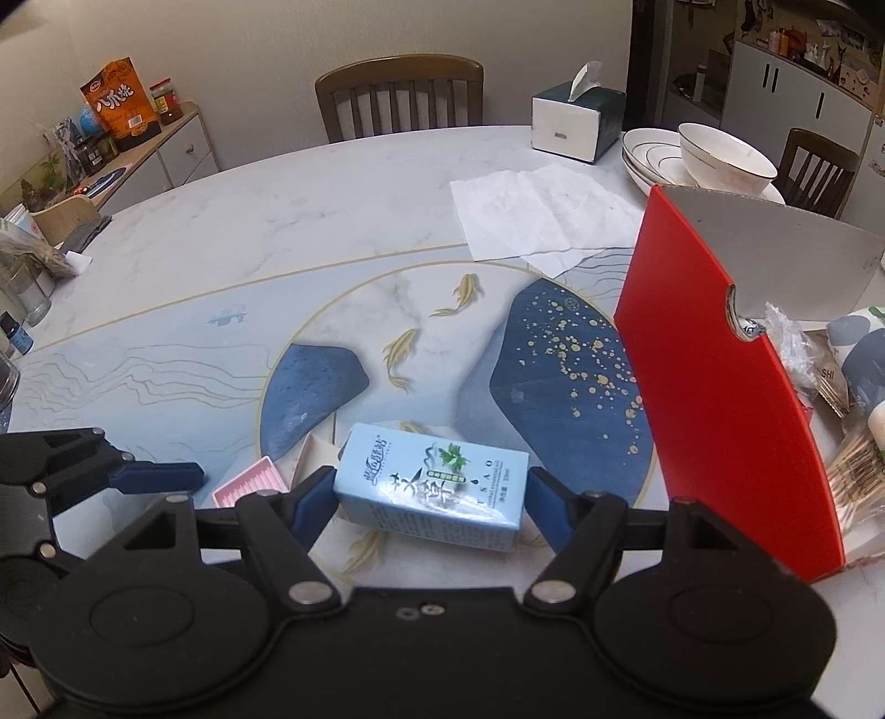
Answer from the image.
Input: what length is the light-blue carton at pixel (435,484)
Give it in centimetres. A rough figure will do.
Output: 6 centimetres
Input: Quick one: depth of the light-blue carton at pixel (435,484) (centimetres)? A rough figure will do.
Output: 13 centimetres
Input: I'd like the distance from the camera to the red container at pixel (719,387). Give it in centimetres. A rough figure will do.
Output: 15 centimetres
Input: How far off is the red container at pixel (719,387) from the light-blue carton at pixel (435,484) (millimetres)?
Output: 127 millimetres
